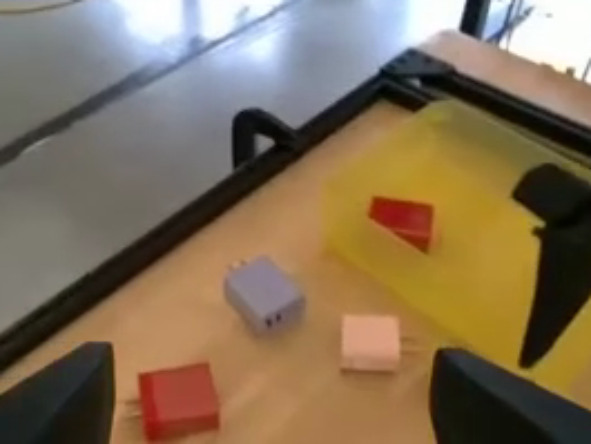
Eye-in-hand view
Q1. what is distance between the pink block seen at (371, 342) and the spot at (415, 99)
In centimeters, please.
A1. 34.8 centimeters

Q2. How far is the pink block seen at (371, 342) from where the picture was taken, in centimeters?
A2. 56.2 centimeters

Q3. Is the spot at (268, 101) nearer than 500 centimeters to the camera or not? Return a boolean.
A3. true

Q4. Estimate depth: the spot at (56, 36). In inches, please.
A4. 99.4 inches

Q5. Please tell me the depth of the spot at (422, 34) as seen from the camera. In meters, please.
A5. 2.607 meters

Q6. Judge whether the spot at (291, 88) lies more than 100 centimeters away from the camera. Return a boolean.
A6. true

